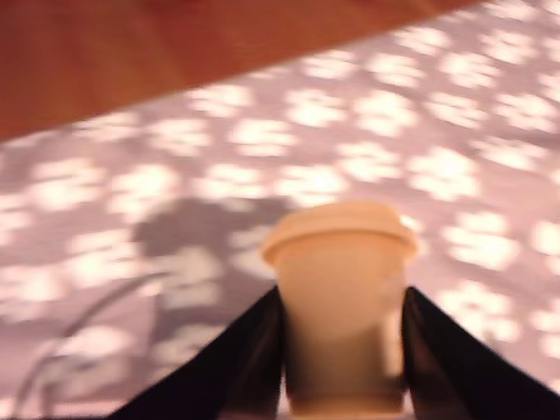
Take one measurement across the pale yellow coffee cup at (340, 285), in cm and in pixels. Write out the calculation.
True size ≈ 4.2 cm
Endpoints: (338, 203), (345, 418)
Size in pixels = √((345 − 338)² + (418 − 203)²) = 215 px
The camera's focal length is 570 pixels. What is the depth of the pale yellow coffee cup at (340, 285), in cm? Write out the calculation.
Distance = focal length × true size ÷ size in pixels = 570 × 4.2 ÷ 215 = 11.1 cm
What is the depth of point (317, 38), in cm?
38.9
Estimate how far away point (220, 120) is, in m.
0.331
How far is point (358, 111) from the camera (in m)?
0.338
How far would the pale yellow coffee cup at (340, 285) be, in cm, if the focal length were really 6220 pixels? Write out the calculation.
Distance = focal length × true size ÷ size in pixels = 6220 × 4.2 ÷ 215 = 121.5 cm
